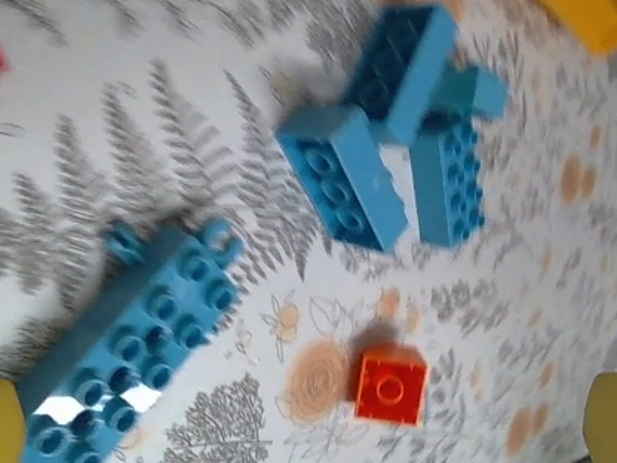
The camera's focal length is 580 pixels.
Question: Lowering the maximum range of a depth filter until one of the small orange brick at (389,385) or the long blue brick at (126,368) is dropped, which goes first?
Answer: the small orange brick

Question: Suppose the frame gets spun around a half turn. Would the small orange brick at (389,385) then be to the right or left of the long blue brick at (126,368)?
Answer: left

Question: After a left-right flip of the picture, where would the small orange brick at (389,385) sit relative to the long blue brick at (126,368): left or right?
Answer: left

